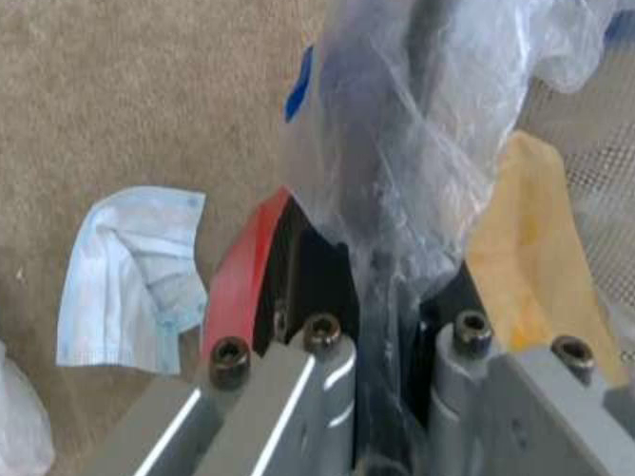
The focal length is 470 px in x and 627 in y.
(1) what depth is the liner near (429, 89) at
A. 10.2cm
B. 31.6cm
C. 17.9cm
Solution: A.
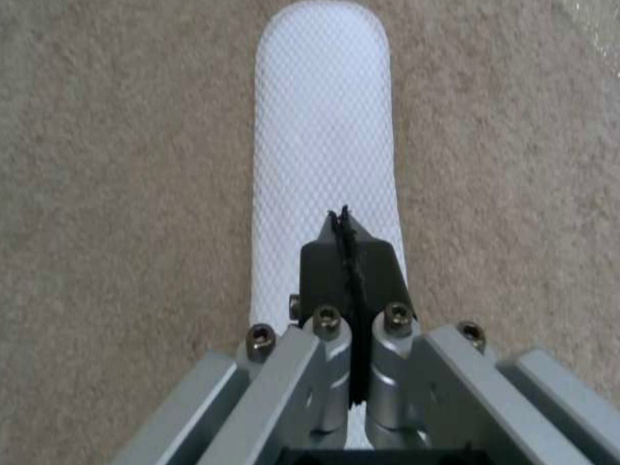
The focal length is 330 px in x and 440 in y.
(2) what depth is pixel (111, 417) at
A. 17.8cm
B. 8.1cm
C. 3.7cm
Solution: A.
